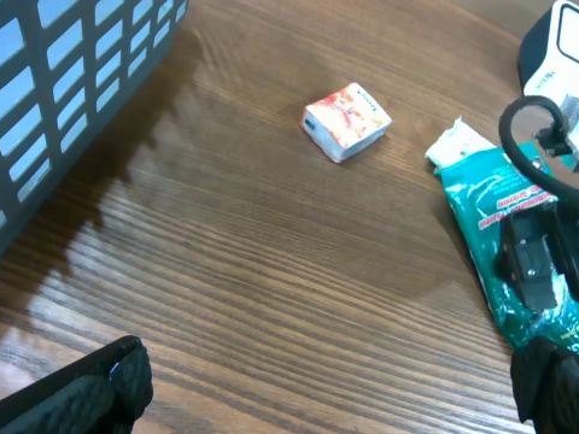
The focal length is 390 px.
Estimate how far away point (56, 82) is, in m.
0.18
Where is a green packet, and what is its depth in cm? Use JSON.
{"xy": [487, 191], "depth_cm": 35.9}
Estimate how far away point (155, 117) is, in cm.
31.3
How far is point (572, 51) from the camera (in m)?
0.51
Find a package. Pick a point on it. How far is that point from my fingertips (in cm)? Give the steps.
Where the fingertips would meet: at (333, 356), depth ≈ 9.5 cm
Package: at (345, 121), depth ≈ 35.2 cm
Ahead = object depth - fingertip depth = 35.2 - 9.5 = 25.7 cm
Right of the fingertips ≈ 0.8 cm
Down from the fingertips ≈ -12.1 cm
Distance = √(ahead² + right² + down²) = √(25.7² + 0.8² + (-12.1)²) = 28.4 cm
